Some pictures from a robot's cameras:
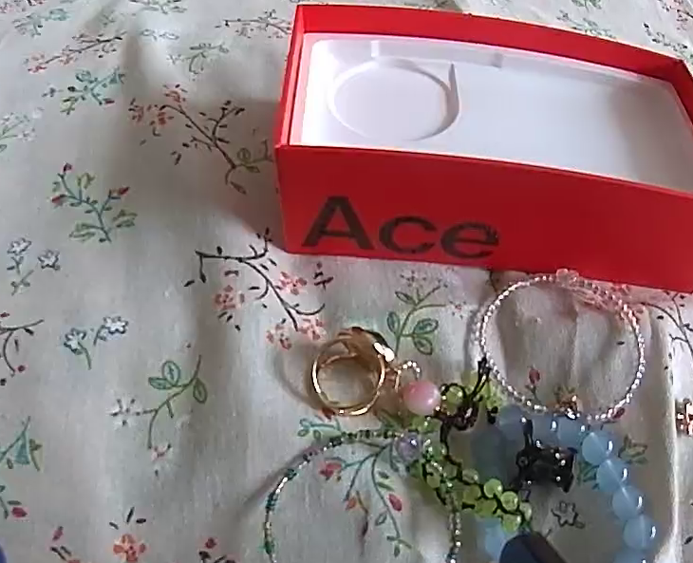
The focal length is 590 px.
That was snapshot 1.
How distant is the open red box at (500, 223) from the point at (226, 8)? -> 252 millimeters
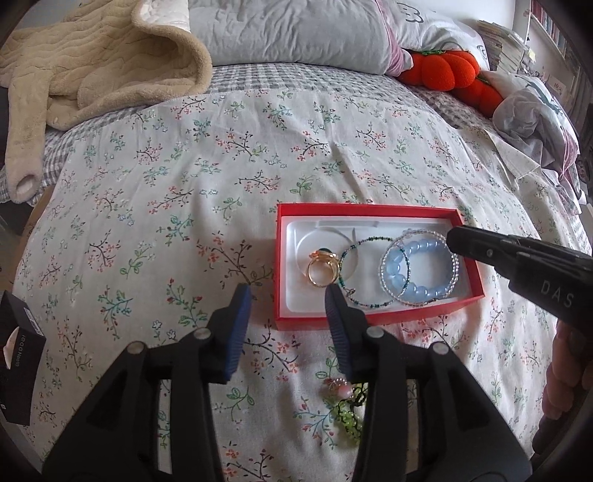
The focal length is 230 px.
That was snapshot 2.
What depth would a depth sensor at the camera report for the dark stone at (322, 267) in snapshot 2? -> 173 millimeters
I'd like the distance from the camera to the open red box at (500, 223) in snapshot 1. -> 202 millimeters
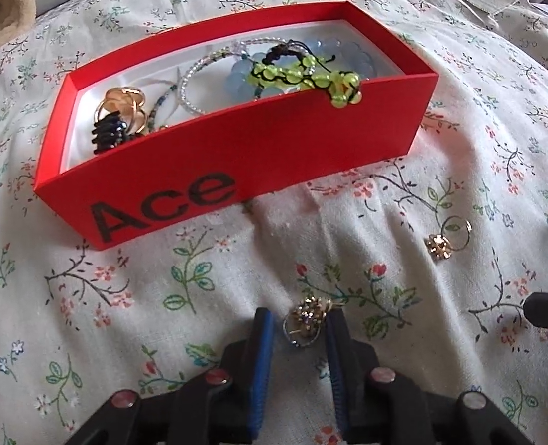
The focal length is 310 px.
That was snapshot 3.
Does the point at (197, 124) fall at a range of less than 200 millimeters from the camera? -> yes
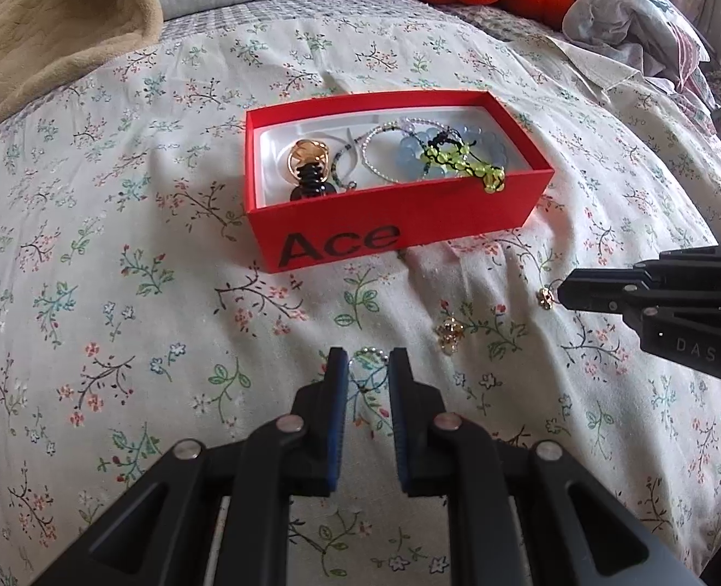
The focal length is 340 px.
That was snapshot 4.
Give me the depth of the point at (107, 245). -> 188 millimeters
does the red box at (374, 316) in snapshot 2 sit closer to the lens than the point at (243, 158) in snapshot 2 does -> yes
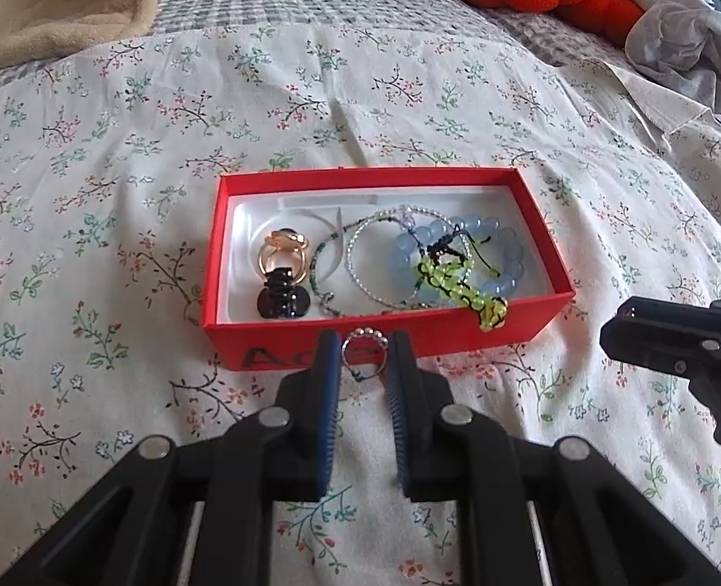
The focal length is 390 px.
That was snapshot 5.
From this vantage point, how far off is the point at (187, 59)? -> 322 millimeters
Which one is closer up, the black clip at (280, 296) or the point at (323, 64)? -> the black clip at (280, 296)
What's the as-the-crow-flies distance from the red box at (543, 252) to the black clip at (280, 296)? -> 142 millimeters
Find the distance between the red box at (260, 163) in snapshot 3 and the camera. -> 130 millimeters
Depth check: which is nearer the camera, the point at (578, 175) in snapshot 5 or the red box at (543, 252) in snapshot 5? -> the red box at (543, 252) in snapshot 5
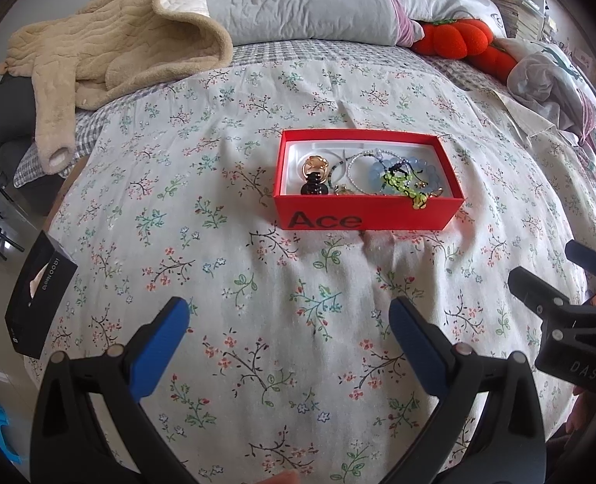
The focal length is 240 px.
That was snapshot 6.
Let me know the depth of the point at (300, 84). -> 359 millimeters
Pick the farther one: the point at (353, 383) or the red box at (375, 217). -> the red box at (375, 217)
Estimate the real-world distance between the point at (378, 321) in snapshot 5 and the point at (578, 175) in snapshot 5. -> 274 millimeters
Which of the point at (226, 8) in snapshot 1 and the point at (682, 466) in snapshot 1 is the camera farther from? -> the point at (226, 8) in snapshot 1
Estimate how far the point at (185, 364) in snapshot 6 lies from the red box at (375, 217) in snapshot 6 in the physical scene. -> 219 millimeters
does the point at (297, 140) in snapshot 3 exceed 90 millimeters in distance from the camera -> yes
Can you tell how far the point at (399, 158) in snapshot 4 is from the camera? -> 190 millimeters
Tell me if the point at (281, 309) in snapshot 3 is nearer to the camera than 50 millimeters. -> no
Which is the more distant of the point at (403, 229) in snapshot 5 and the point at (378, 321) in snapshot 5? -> the point at (403, 229) in snapshot 5
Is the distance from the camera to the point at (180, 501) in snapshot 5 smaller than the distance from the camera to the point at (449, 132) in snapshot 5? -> yes
